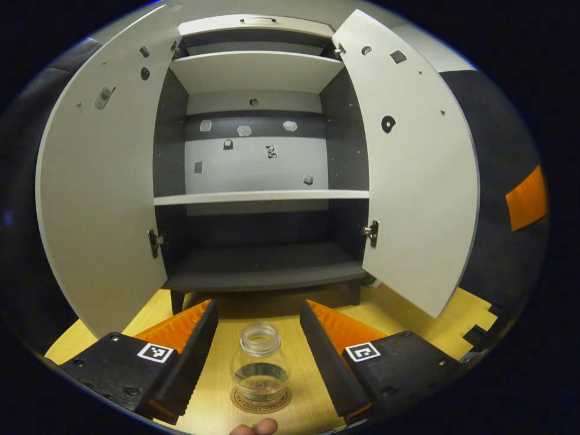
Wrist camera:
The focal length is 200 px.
Prompt: Does the spot at <229, 161> lie beyond 100 cm of the camera? (Y/N)
Response: N

Prompt: Figure out whether the spot at <319, 331> or the spot at <211, 110> is nearer the camera.
Response: the spot at <319, 331>

Prompt: i need the depth for the cabinet at <259, 127>
Response: 56.3 cm

Prompt: How far is it from the cabinet at <259, 127> over to the spot at <211, 110>?
Response: 17.8 cm

Prompt: camera to the spot at <118, 174> distance pls
Response: 18.4 cm

Prompt: How far does the camera sit from the spot at <377, 270>?
Response: 35.2 cm

Prompt: Now find how far the spot at <377, 270> is from the spot at <319, 331>.
Response: 30.0 cm

Prompt: What distance separates the spot at <114, 259> from the camera?
Response: 17.2 cm

